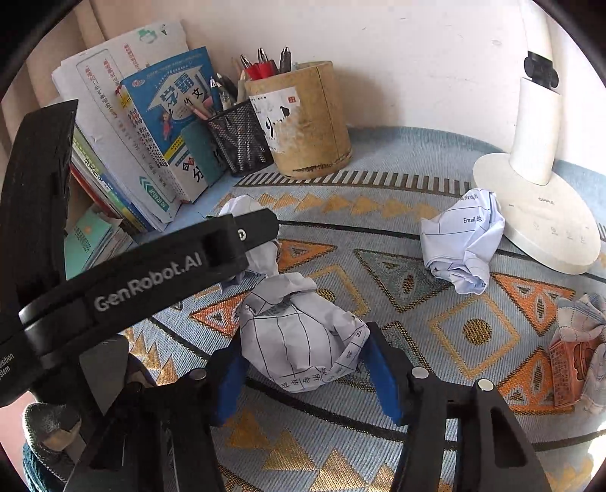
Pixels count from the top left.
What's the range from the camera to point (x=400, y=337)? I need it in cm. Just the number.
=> 11.7
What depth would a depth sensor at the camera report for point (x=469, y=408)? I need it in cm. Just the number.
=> 5.6
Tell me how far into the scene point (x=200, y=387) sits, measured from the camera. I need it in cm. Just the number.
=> 6.9
